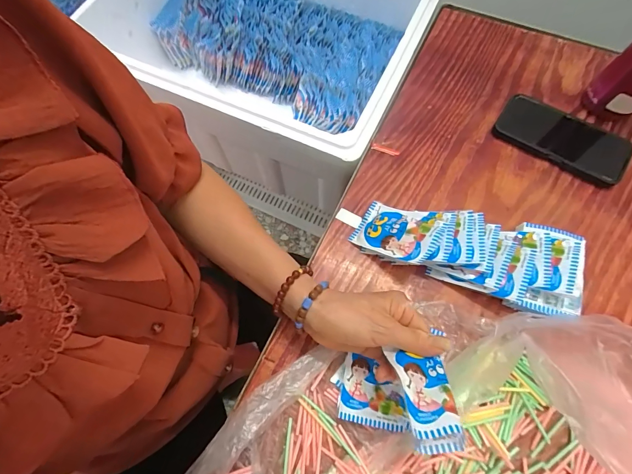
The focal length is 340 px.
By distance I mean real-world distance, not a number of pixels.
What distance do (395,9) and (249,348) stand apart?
724 millimetres

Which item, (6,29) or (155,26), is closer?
(6,29)

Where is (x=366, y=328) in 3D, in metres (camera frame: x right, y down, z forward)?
(0.044, 0.080, 0.300)

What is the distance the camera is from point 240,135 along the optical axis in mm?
550

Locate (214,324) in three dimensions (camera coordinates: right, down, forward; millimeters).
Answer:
(-129, 112, 435)

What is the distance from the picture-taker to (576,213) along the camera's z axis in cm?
44.5

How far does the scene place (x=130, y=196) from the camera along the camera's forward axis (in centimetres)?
22.1

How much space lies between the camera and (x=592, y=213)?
0.44m

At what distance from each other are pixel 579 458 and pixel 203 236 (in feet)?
1.42

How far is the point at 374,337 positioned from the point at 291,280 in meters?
0.09

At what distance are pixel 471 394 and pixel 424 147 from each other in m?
0.32

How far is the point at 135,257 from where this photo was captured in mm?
232

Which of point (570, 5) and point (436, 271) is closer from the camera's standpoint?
point (436, 271)

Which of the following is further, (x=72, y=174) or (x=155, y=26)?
(x=155, y=26)

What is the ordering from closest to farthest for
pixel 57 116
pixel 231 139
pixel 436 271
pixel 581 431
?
pixel 57 116
pixel 581 431
pixel 436 271
pixel 231 139

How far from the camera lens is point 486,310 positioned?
1.318 ft

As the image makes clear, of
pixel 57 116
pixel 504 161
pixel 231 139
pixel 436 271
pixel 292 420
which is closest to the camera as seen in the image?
pixel 57 116

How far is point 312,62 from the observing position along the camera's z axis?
26.79 inches

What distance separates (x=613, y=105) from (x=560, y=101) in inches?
2.63

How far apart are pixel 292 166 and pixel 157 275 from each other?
36.4 centimetres

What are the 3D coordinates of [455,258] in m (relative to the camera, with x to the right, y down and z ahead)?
(0.157, 0.024, 0.388)

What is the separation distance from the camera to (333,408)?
36.7cm

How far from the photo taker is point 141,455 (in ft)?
1.31
